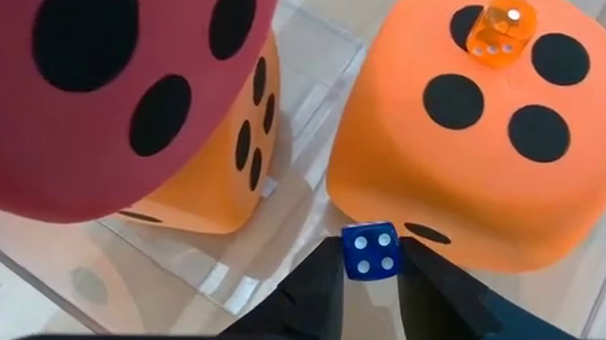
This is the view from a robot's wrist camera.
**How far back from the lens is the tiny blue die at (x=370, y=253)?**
0.100 meters

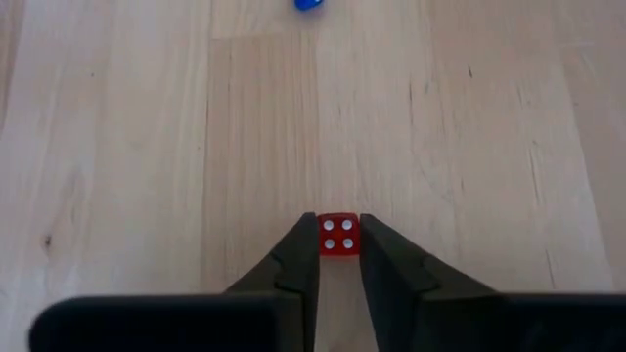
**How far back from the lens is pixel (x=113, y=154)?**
0.131 meters

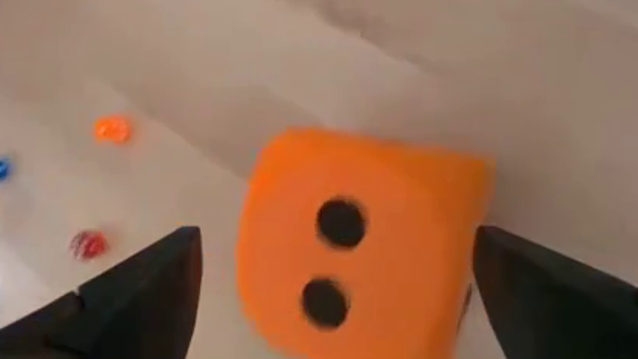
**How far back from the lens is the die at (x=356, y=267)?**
0.166 meters

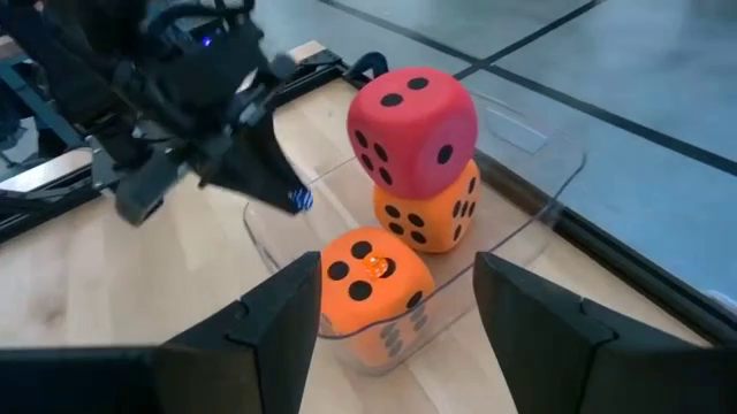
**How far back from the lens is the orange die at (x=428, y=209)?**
0.318 meters

